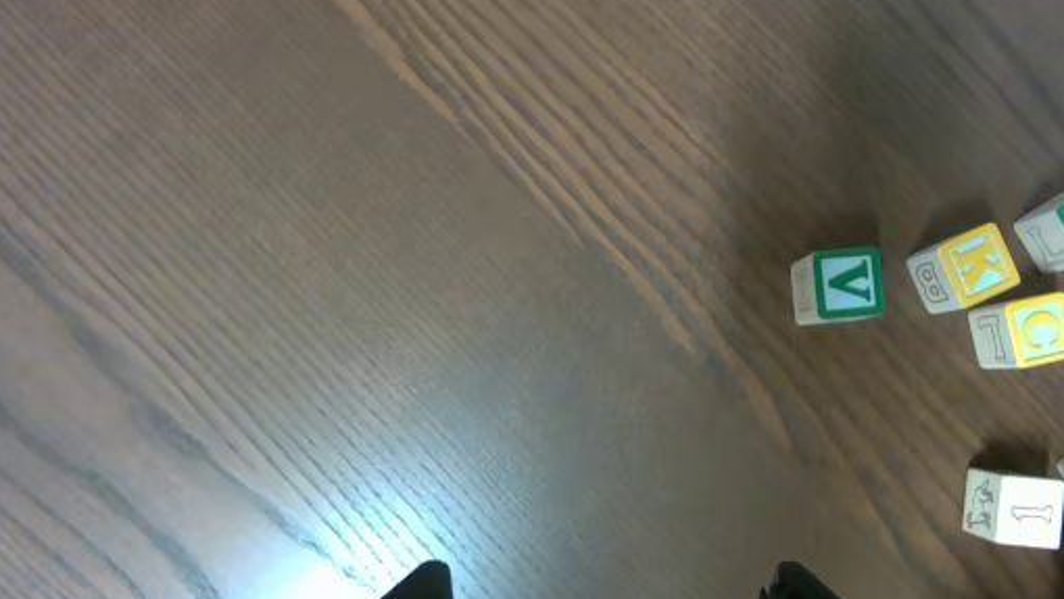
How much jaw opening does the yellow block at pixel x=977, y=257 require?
It's about 29 mm across.

